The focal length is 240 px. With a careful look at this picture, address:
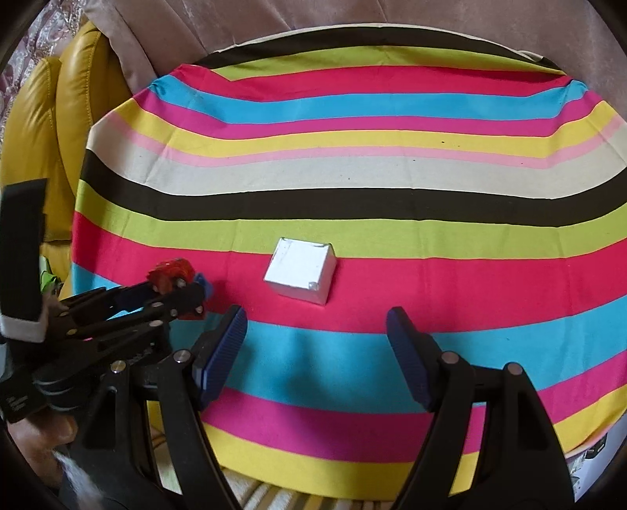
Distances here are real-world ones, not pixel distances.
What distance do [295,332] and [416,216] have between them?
0.515 feet

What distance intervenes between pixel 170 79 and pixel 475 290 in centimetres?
57.2

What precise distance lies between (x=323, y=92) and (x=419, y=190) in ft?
0.915

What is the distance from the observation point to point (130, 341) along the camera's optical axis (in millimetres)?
77

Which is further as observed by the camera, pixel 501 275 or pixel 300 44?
pixel 300 44

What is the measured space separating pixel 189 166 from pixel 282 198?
0.194 m

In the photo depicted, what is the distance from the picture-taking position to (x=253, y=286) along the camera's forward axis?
215 millimetres

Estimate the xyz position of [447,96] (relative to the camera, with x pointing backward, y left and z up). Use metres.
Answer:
(-0.320, -0.228, 0.260)

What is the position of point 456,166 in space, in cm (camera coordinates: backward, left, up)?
(-25.3, -17.3, 9.7)

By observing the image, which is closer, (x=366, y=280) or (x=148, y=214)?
(x=366, y=280)

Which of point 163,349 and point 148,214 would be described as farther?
point 148,214

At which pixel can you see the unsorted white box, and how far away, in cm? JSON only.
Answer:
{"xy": [299, 270], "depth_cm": 17.7}

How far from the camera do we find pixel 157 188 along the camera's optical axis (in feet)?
1.004

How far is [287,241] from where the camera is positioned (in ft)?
0.636

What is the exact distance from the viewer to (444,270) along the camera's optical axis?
7.47 inches

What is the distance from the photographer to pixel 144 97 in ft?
0.955

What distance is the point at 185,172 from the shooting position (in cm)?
33.0

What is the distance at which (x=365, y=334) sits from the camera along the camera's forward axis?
0.576ft
